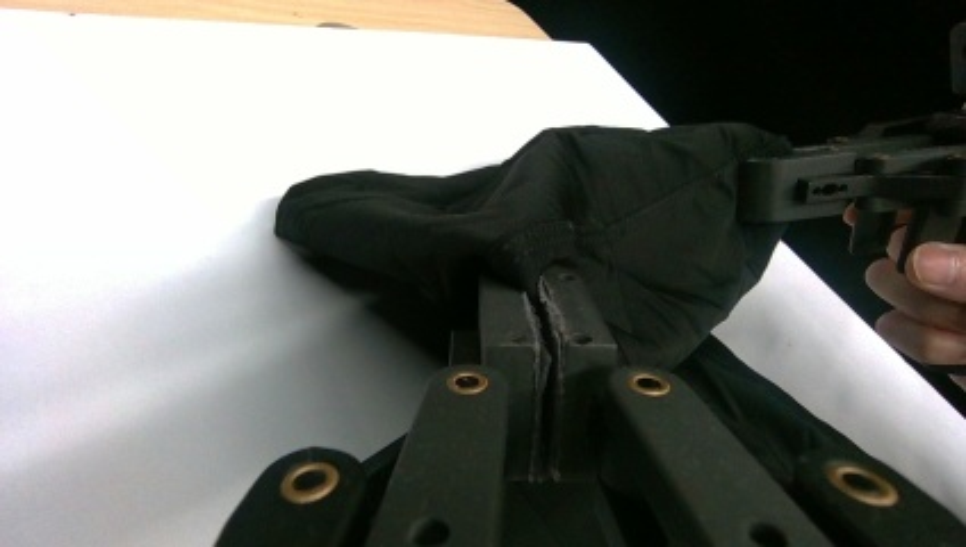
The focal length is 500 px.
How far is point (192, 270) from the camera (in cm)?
15.9
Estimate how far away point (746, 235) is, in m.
0.205
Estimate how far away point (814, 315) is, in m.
0.347
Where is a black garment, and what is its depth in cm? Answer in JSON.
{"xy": [609, 199], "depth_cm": 17.4}
